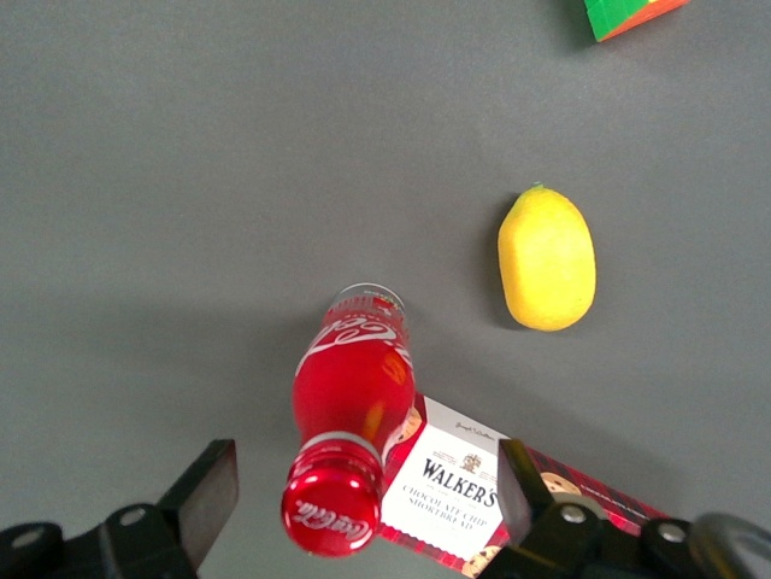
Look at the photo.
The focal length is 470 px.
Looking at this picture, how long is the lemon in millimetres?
83
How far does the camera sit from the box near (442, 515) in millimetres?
289
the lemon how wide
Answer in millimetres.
50
